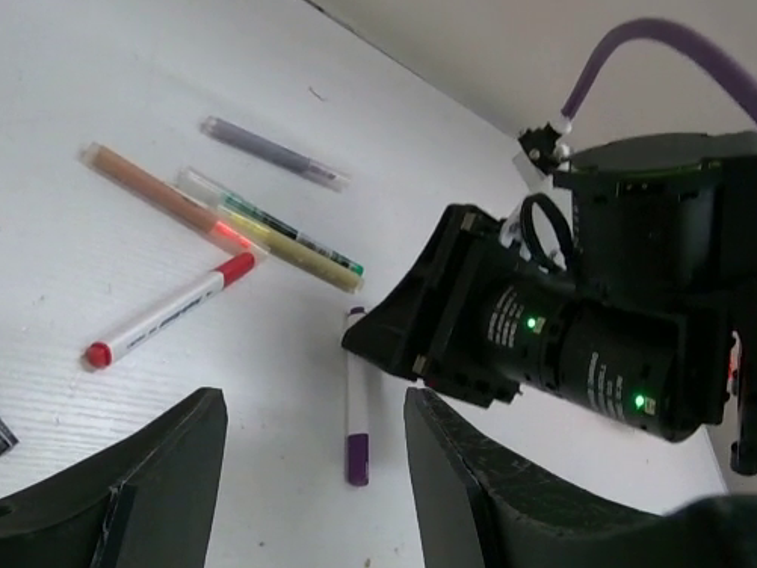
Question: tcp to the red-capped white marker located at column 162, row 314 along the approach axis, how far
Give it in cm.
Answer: About 12.2 cm

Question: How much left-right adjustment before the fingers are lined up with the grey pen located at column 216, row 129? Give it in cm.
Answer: Left 7.4 cm

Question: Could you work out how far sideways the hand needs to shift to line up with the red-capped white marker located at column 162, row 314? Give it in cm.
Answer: Left 8.5 cm

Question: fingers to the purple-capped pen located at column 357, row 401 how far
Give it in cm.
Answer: About 23.5 cm

